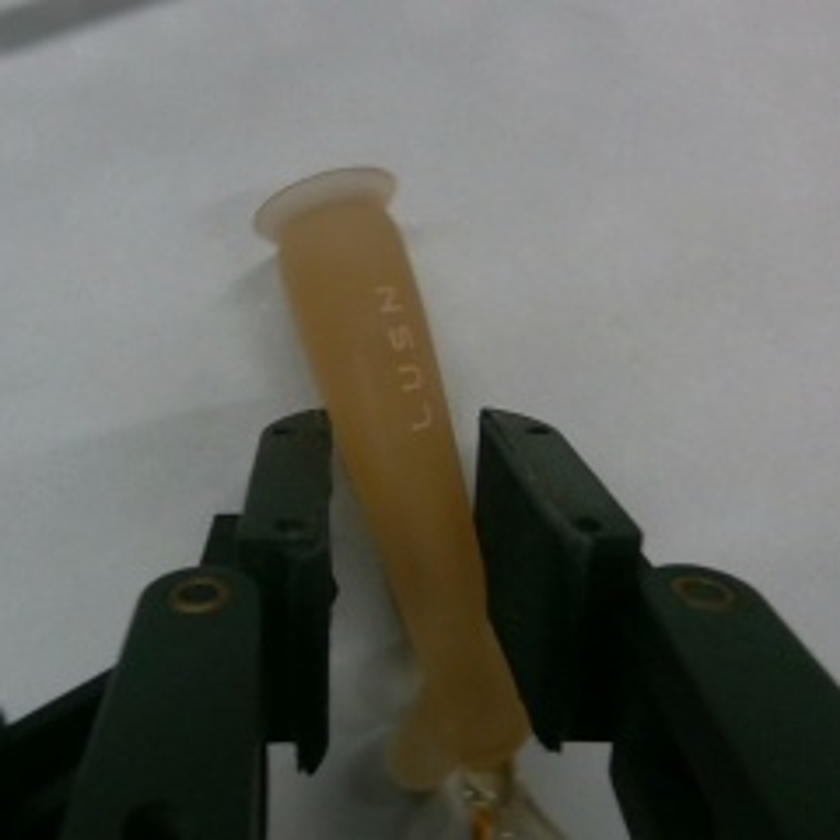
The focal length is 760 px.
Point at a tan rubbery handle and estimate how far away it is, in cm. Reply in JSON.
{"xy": [330, 229], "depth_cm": 9.5}
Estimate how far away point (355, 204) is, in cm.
10.9
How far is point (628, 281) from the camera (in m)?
0.117
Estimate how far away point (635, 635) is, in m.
0.068
